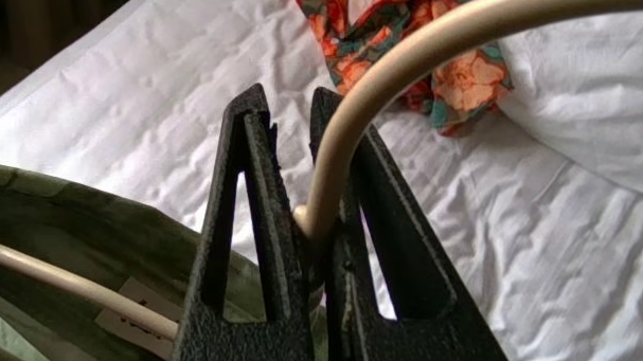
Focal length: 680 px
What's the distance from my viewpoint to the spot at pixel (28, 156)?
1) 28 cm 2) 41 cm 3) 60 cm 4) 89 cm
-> 4)
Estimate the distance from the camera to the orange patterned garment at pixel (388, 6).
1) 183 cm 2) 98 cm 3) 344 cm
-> 2)
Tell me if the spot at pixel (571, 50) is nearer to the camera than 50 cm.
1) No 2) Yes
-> 1)
